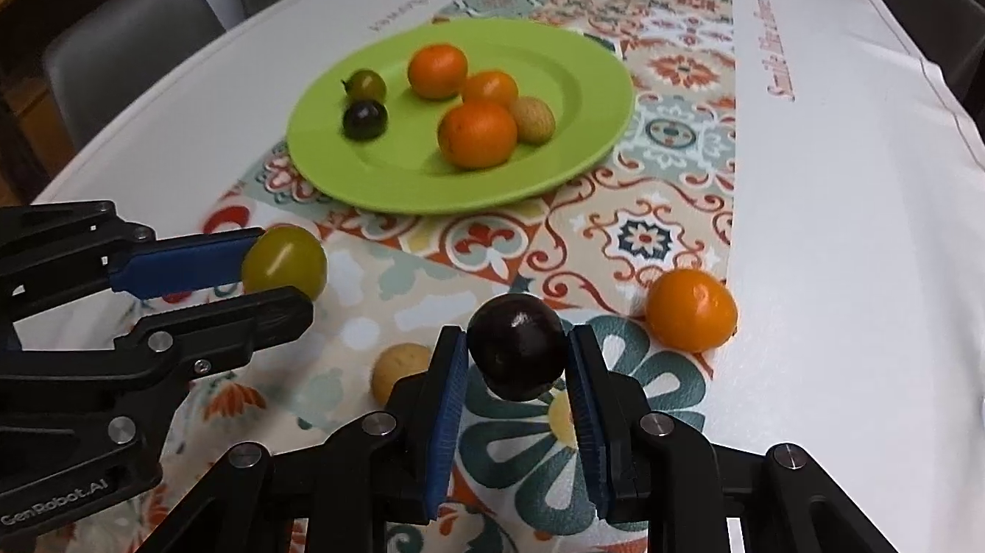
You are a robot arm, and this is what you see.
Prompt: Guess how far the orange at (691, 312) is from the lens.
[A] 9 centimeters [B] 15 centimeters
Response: B

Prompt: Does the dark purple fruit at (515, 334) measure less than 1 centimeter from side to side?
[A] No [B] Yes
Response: A

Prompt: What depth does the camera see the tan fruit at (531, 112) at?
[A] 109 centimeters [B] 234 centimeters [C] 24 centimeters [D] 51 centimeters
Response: C

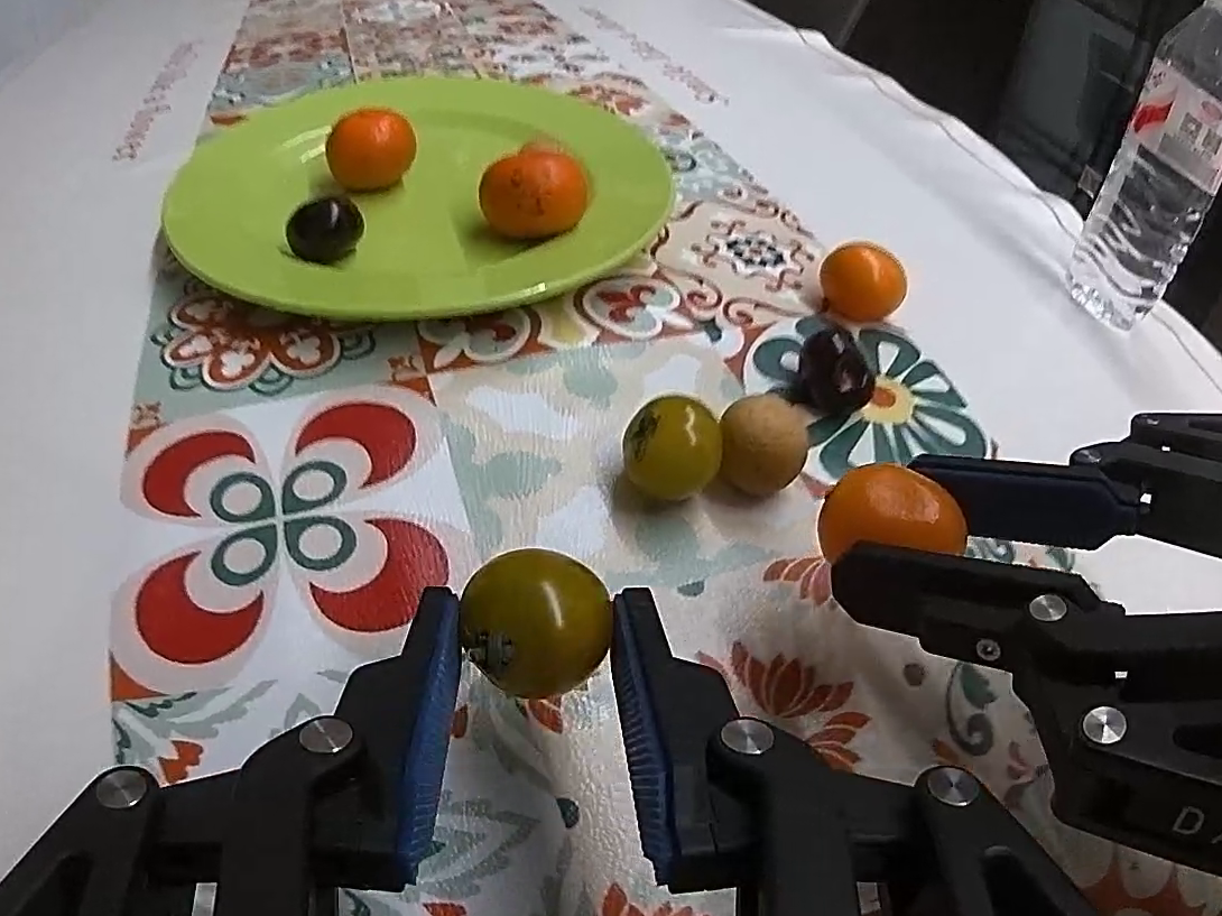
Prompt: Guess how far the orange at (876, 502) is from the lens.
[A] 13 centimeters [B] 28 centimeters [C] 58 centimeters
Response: A

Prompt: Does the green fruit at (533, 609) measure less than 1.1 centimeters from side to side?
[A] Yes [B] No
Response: B

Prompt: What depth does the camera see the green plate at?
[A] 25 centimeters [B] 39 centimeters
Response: A

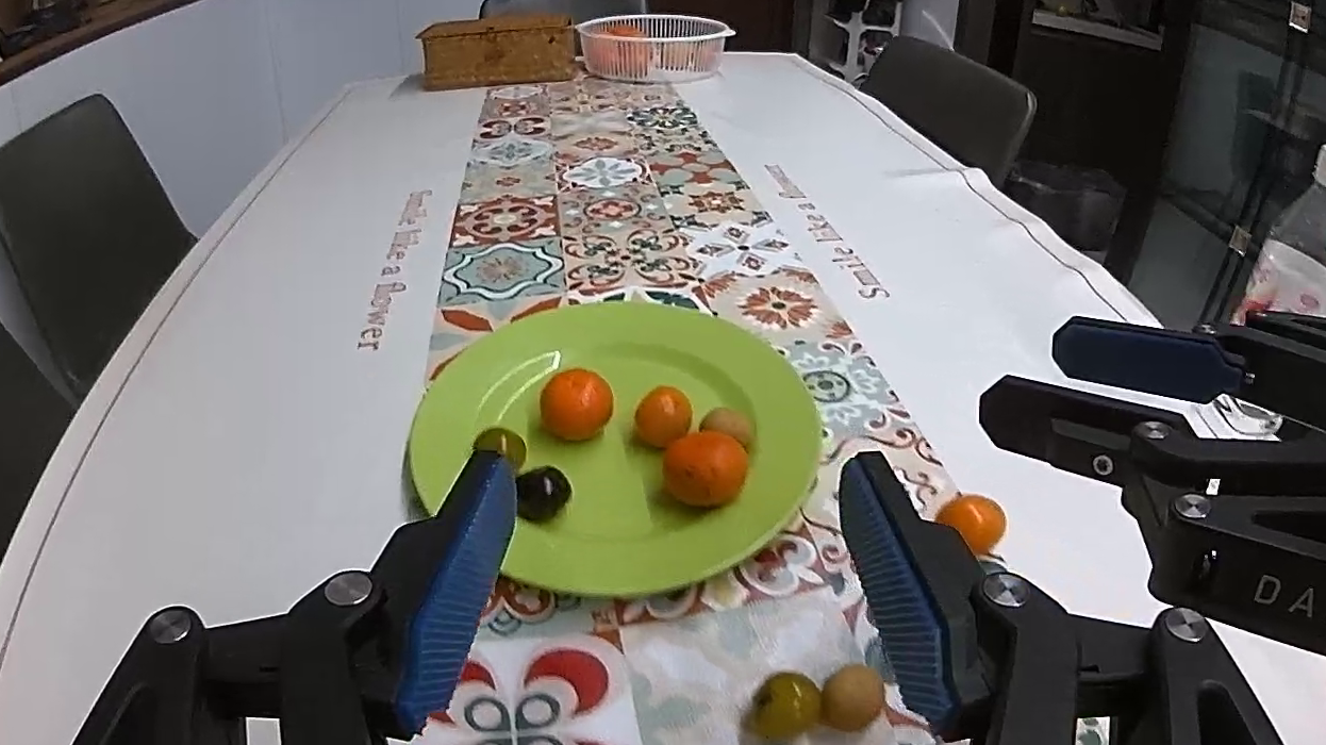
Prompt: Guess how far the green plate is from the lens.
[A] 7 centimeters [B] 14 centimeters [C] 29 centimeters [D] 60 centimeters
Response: C

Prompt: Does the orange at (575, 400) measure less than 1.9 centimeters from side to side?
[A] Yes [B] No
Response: B

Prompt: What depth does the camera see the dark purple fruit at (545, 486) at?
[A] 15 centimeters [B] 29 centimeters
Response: B

